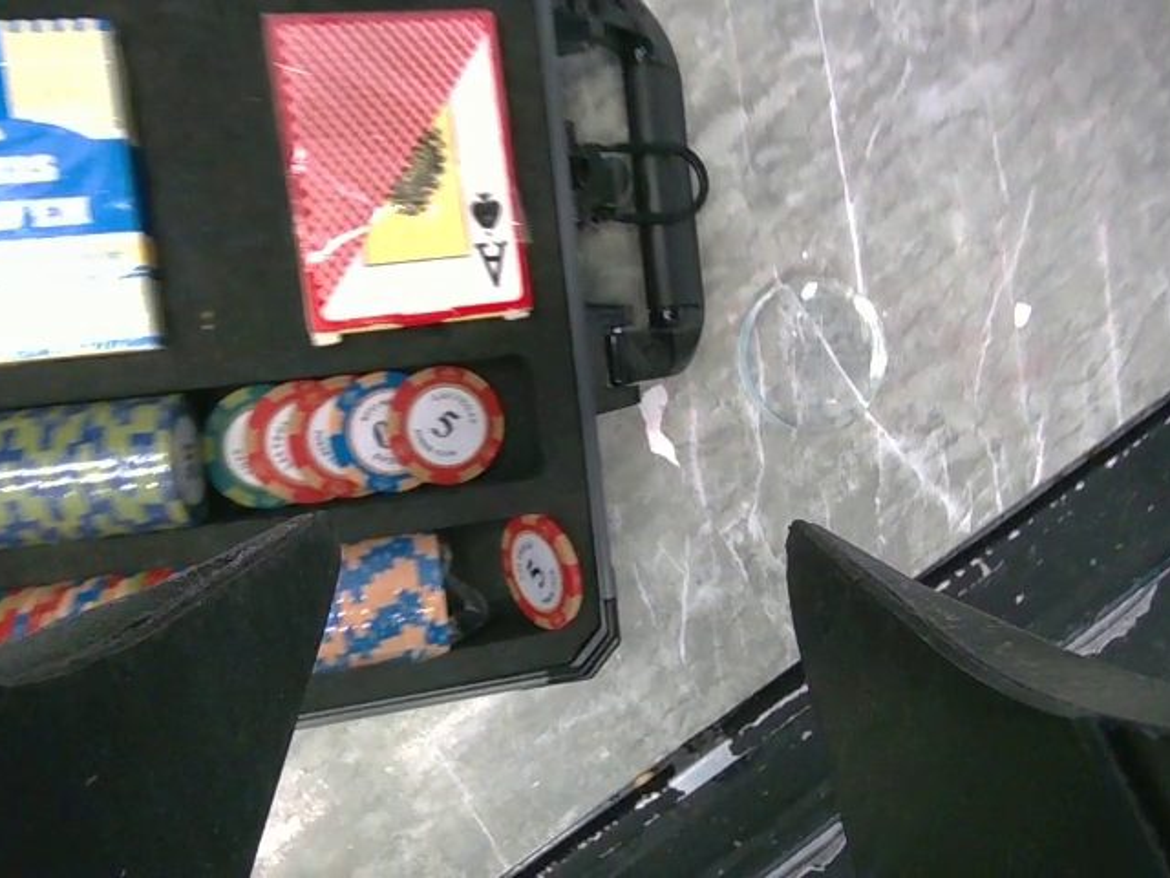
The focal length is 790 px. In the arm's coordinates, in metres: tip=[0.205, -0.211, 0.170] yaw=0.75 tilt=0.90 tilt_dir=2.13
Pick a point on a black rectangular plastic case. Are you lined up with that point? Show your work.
Black rectangular plastic case: pixel (567, 357)
Where the gripper would land, going straight down: (493, 494)
Gap right in the image ≈ 0.023 m
Gap up in the image ≈ 0.044 m
Image right, in the arm's axes = (cos(yaw), sin(yaw)) = (cos(0.75), sin(0.75)) = (0.732, 0.682)
Image up, in the arm's axes = (-sin(yaw), cos(yaw)) = (-0.682, 0.732)
Move = gap right × image right + gap up × image up = 0.023 × (0.732, 0.682) + 0.044 × (-0.682, 0.732) = (-0.013, 0.048) m
New position = tip + move = (0.205, -0.211) + (-0.013, 0.048) = (0.192, -0.163) m
Distance to move = √((-0.013)² + 0.048²) = 0.050 m
Lined up (within 0.02 m)? 0.050 ≥ 0.02, so no
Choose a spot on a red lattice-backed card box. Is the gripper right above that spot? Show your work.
Red lattice-backed card box: pixel (390, 92)
Where the gripper would land, going straight down: (493, 494)
Gap right in the image ≈ -0.033 m
Gap up in the image ≈ 0.118 m
Image right, in the arm's axes = (cos(yaw), sin(yaw)) = (cos(0.75), sin(0.75)) = (0.732, 0.682)
Image up, in the arm's axes = (-sin(yaw), cos(yaw)) = (-0.682, 0.732)
Move = gap right × image right + gap up × image up = -0.033 × (0.732, 0.682) + 0.118 × (-0.682, 0.732) = (-0.105, 0.064) m
New position = tip + move = (0.205, -0.211) + (-0.105, 0.064) = (0.100, -0.147) m
Distance to move = √((-0.105)² + 0.064²) = 0.123 m
Lined up (within 0.02 m)? 0.123 ≥ 0.02, so no
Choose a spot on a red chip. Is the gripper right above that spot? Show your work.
Red chip: pixel (448, 416)
Where the gripper would land, going straight down: (493, 494)
Gap right in the image ≈ -0.014 m
Gap up in the image ≈ 0.025 m
Image right, in the arm's axes = (cos(yaw), sin(yaw)) = (cos(0.75), sin(0.75)) = (0.732, 0.682)
Image up, in the arm's axes = (-sin(yaw), cos(yaw)) = (-0.682, 0.732)
Move = gap right × image right + gap up × image up = -0.014 × (0.732, 0.682) + 0.025 × (-0.682, 0.732) = (-0.027, 0.009) m
New position = tip + move = (0.205, -0.211) + (-0.027, 0.009) = (0.178, -0.202) m
Distance to move = √((-0.027)² + 0.009²) = 0.028 m
Lined up (within 0.02 m)? 0.028 ≥ 0.02, so no
